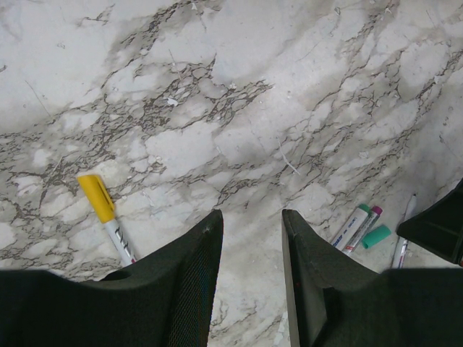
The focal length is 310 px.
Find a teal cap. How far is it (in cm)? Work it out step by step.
Location: (380, 233)
Edges: (362, 244), (388, 228)
Apparent size = sqrt((388 - 362)^2 + (244 - 228)^2) = 31 px
Actual size: about 3.2 cm
Distance from the camera = focal length * actual size / apparent size = 310 * 3.2 / 31 = 32.0 cm
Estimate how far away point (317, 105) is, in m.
0.306
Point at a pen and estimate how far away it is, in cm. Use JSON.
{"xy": [91, 182], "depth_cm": 24.9}
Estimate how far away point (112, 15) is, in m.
0.256
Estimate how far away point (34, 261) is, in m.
0.249
